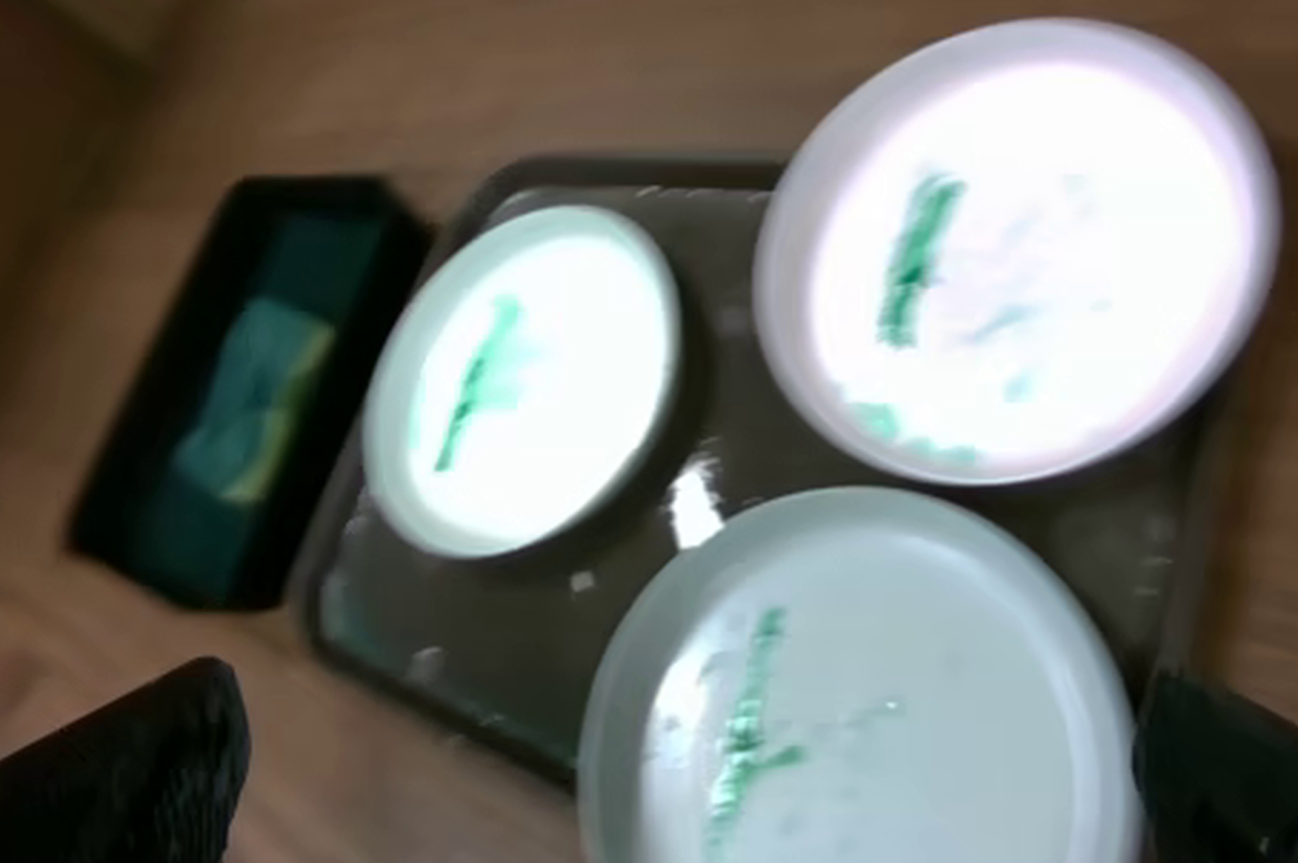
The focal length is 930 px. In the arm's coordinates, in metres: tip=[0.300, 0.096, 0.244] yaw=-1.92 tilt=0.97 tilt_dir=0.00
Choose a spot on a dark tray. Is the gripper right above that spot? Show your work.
Dark tray: pixel (476, 638)
Spot straight below the gripper: (1038, 782)
Gap right in the picture: about -0.243 m
Gap up in the picture: about 0.064 m
Picture right, in the arm's axes = (cos(yaw), sin(yaw)) = (cos(-1.92), sin(-1.92)) = (-0.342, -0.940)
Picture up, in the arm's axes = (-sin(yaw), cos(yaw)) = (0.940, -0.342)
Move = gap right * picture right + gap up * picture up = -0.243 * (-0.342, -0.940) + 0.064 * (0.940, -0.342) = (0.143, 0.207) m
Goal = tip + move = (0.300, 0.096) + (0.143, 0.207) = (0.443, 0.303) m
Length of the move = sqrt(0.143^2 + 0.207^2) = 0.252 m
Lined up (within 0.02 m)? 0.252 >= 0.02, so no
